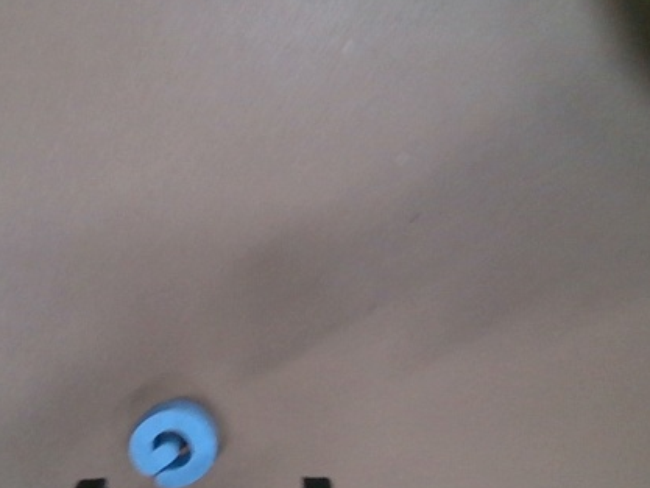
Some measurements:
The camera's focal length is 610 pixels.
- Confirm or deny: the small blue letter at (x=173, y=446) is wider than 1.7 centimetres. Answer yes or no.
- yes
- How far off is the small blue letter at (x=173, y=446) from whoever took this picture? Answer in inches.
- 8.9 inches
